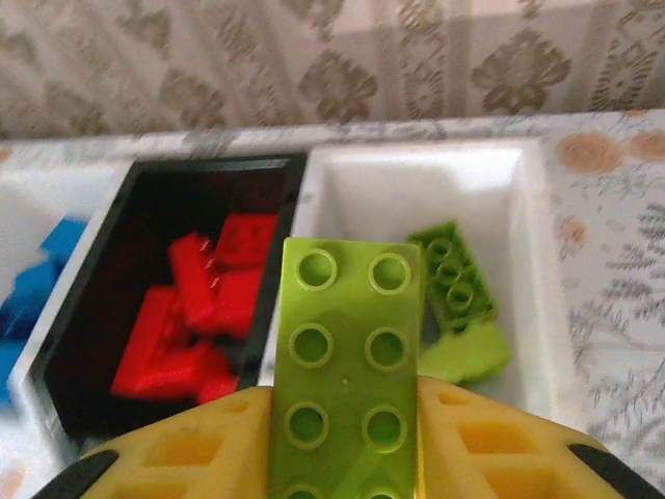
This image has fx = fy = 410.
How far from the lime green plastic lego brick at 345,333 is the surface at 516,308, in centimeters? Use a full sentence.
The distance from the surface at 516,308 to the lime green plastic lego brick at 345,333 is 14.7 centimeters.

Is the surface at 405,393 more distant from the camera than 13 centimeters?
no

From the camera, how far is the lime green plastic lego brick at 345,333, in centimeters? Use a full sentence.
The lime green plastic lego brick at 345,333 has a depth from the camera of 8.5 centimeters.

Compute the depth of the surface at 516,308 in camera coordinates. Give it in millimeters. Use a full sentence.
The range from the camera to the surface at 516,308 is 202 millimeters.

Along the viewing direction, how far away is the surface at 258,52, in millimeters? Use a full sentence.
The camera is separated from the surface at 258,52 by 321 millimeters.

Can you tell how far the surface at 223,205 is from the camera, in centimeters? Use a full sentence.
Looking through the camera, the surface at 223,205 is about 27.1 centimeters away.

